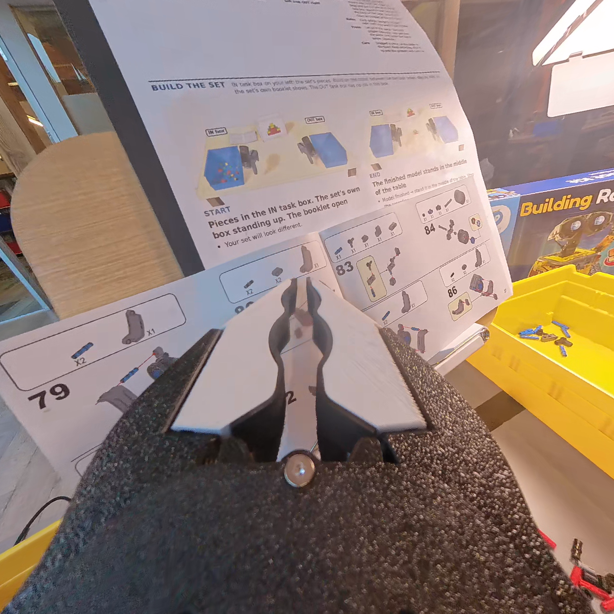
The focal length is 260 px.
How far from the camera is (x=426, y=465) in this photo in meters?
0.06

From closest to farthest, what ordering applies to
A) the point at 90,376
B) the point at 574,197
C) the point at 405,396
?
the point at 405,396 → the point at 90,376 → the point at 574,197

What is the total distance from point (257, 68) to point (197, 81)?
1.75 inches

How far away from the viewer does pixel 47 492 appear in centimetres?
109.4

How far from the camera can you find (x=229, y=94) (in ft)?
0.55

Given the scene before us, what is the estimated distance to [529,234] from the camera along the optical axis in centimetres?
38.5

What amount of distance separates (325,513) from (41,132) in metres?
4.17

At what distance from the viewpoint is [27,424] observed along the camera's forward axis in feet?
0.37

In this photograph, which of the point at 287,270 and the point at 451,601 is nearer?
the point at 451,601

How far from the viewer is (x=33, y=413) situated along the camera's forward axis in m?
0.11

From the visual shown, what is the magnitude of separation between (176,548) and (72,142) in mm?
186

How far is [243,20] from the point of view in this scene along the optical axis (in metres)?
0.18

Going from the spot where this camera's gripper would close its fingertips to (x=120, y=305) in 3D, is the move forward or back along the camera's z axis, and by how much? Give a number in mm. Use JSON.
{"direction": "back", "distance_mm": 23}

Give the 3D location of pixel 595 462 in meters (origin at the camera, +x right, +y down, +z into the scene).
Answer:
(0.299, 0.161, 0.267)

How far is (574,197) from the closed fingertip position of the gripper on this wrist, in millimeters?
448

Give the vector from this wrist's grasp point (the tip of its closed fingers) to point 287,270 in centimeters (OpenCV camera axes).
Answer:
(-1.2, -0.8, 0.5)

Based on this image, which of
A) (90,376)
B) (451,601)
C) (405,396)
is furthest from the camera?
(90,376)

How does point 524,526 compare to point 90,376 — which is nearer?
point 524,526

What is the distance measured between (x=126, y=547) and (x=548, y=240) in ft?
1.78

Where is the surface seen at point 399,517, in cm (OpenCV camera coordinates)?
(1.6, 3.7, 4.6)

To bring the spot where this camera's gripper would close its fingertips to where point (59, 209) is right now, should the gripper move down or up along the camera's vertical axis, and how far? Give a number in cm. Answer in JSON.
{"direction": "up", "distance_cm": 3.5}

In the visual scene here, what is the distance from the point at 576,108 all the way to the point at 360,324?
1.695 ft

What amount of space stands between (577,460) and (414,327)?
10.19 inches

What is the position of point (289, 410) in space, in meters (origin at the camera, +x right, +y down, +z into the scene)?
(-0.011, 0.063, 0.156)

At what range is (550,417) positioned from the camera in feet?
0.98

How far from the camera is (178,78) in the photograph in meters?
0.16

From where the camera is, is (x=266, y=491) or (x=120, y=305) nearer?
(x=266, y=491)
